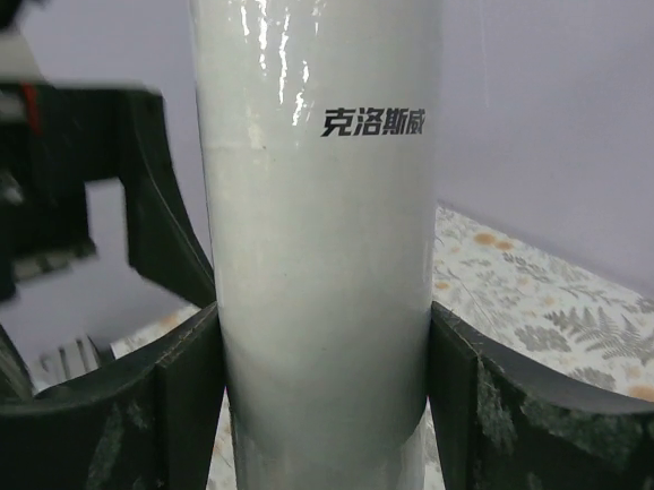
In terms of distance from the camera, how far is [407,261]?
0.344 ft

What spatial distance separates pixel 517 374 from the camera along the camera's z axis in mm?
85

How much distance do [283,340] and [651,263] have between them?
738 mm

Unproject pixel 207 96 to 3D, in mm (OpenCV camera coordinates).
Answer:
(-27, -33, 101)

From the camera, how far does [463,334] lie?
4.34 inches

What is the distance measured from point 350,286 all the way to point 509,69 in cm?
73.2

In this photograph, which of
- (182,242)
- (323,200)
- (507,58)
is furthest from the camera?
(507,58)

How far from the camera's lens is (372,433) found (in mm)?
108

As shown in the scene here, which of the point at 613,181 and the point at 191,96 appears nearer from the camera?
the point at 613,181

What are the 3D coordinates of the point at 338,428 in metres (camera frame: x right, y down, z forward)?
(0.003, 0.044, 0.105)

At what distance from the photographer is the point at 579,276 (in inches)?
28.52

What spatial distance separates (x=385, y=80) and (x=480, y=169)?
0.813 meters

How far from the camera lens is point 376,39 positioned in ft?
0.289

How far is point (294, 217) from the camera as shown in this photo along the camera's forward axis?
94 mm

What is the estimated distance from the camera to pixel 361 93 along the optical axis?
8.9 centimetres

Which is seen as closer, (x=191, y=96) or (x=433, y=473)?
(x=433, y=473)

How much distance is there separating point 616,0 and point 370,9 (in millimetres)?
633

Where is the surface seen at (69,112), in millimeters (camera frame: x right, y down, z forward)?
(-119, -61, 205)

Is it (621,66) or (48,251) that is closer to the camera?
(48,251)

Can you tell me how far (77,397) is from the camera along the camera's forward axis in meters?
0.070

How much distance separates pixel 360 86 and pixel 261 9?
24mm

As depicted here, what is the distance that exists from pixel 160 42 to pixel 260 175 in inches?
26.81

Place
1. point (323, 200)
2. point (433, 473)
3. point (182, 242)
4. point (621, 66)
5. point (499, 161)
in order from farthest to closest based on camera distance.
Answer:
point (499, 161), point (621, 66), point (433, 473), point (182, 242), point (323, 200)
